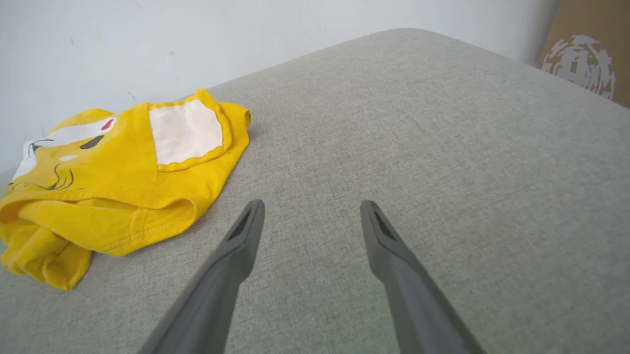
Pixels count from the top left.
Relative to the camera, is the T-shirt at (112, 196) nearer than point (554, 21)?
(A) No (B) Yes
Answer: B
